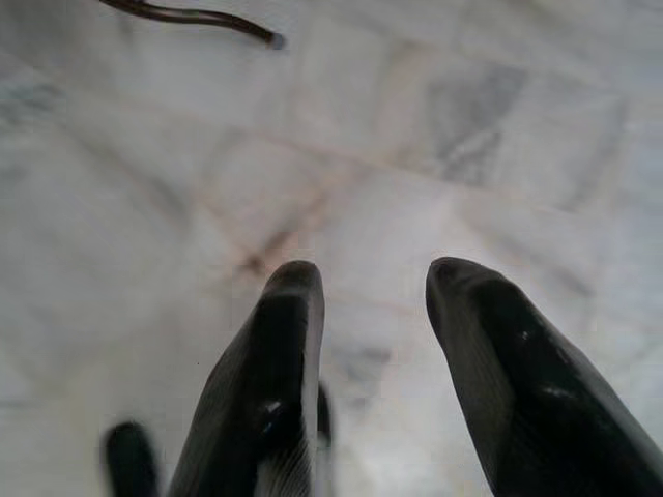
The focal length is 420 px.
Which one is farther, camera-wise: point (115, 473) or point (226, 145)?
point (226, 145)
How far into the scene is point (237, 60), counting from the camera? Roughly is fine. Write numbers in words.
seventy-eight centimetres
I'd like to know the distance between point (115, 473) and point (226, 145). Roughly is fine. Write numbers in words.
fifty-three centimetres
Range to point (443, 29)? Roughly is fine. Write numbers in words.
seventy-six centimetres
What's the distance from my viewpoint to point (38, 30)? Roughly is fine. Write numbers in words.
eighty-one centimetres
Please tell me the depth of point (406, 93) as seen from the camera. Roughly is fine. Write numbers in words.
seventy-four centimetres
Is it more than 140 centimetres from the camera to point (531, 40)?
no
